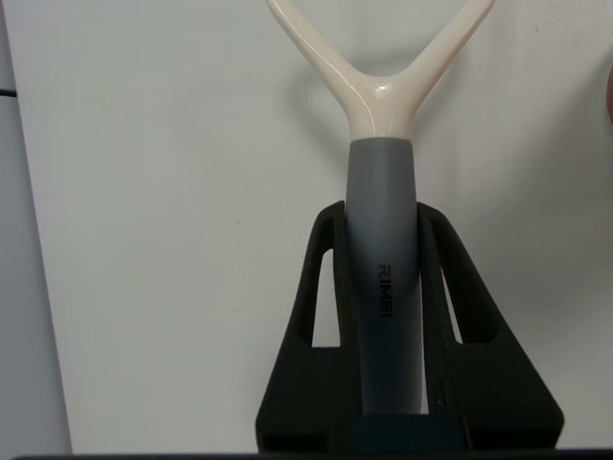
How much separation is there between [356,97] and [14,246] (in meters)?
0.264

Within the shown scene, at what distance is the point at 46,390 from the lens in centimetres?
30.3

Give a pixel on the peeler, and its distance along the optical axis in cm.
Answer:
[382, 192], 10.7 cm

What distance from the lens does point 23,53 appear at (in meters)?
0.270

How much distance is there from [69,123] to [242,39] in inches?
5.27

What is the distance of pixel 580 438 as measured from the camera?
149mm

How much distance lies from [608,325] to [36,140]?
0.328 metres

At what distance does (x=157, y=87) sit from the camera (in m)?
0.227

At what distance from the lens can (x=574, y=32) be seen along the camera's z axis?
0.422 feet

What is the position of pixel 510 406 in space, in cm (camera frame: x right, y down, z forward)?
(3.2, 2.7, 6.0)

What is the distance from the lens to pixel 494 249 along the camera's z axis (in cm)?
15.4

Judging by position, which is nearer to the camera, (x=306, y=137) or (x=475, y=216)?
(x=475, y=216)

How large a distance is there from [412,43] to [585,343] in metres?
0.132

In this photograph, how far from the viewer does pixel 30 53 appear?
0.880ft

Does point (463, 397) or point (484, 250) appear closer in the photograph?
point (463, 397)

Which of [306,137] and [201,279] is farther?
[201,279]

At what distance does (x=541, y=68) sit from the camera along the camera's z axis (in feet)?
0.444

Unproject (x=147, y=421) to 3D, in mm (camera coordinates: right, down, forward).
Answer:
(-105, 128, 285)
